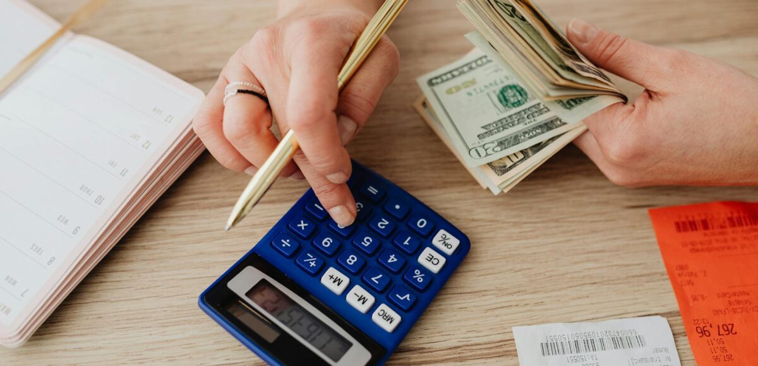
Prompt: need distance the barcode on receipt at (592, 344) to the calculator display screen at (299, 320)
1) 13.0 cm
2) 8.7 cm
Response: 1) 13.0 cm

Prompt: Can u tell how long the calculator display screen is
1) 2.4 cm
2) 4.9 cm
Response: 2) 4.9 cm

